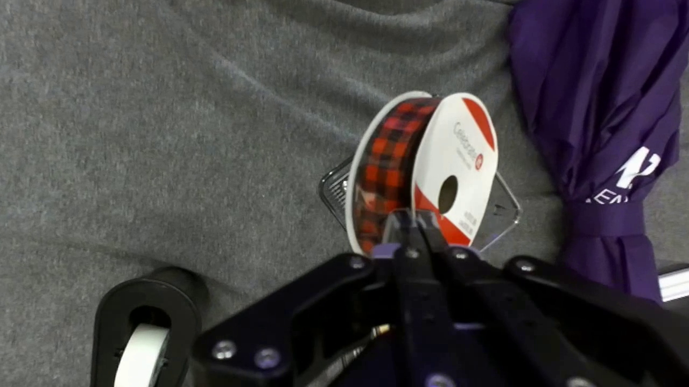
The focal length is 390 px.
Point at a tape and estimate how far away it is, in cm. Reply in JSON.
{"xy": [140, 366], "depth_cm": 24.4}
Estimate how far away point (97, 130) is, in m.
0.285
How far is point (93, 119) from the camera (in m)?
0.284
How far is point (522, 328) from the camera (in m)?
0.086
